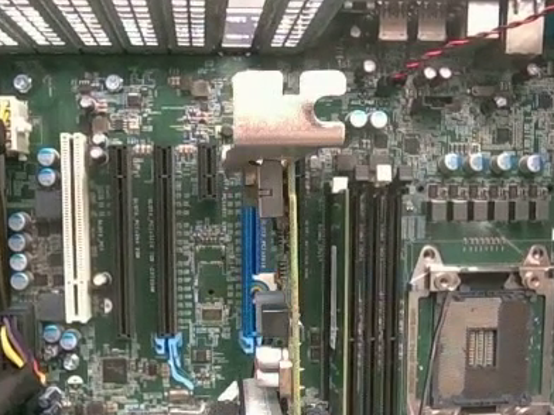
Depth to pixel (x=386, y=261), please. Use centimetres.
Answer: Approx. 27.4 centimetres.
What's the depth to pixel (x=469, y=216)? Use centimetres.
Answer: Approx. 27.6 centimetres.
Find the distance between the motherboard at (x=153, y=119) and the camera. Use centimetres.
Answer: Approx. 26.2 centimetres.
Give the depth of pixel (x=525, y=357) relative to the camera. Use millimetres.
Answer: Approx. 284 millimetres.
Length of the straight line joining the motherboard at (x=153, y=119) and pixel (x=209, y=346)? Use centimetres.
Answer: Approx. 11.2 centimetres.
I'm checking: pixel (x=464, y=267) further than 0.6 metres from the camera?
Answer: No.
